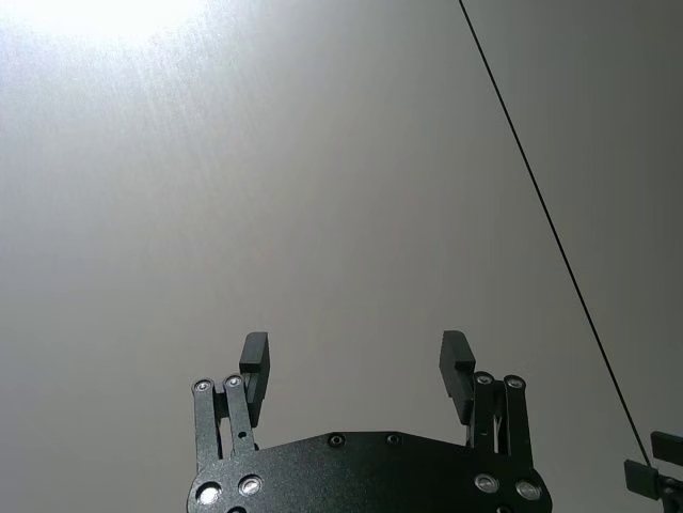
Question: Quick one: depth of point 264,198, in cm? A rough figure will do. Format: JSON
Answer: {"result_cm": 43}

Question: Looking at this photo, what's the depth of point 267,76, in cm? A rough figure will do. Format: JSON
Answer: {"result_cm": 46}

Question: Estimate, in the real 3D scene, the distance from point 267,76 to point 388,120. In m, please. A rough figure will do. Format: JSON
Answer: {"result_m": 0.14}

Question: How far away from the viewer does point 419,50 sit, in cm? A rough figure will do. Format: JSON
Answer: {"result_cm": 51}

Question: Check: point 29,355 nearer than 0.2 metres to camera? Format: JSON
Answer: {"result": false}

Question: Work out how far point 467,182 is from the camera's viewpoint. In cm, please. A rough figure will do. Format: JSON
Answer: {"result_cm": 49}

